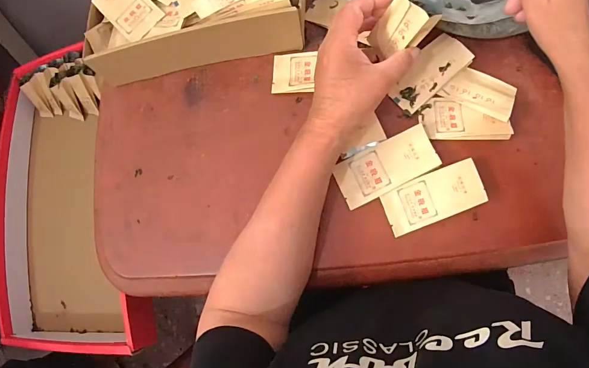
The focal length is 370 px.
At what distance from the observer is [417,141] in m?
0.387

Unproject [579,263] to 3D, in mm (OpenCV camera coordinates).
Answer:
(285, 82, 288)

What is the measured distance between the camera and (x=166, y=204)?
1.383 ft

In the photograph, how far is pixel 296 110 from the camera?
0.416 meters

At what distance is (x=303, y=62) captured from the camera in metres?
0.424

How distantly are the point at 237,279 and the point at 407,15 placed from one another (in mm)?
286

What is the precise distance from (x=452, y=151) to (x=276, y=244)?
22.2 centimetres

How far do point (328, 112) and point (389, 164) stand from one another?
107 millimetres

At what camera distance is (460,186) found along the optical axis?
0.372 m

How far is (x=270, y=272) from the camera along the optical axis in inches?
13.12

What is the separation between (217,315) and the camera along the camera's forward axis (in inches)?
13.11

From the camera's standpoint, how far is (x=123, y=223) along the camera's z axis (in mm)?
429

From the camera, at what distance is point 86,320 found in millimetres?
614

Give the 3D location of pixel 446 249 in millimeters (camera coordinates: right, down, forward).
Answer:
(168, 74, 386)

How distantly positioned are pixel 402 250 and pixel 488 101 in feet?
0.660

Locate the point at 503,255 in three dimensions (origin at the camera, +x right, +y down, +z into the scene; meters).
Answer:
(0.243, 0.085, 0.380)

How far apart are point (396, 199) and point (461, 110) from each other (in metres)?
0.132
